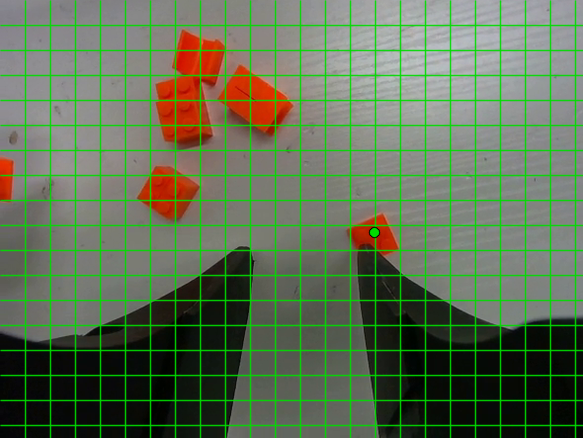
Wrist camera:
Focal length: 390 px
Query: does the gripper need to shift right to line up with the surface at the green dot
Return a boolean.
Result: True
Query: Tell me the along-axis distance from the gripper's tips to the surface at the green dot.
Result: 13 mm ahead.
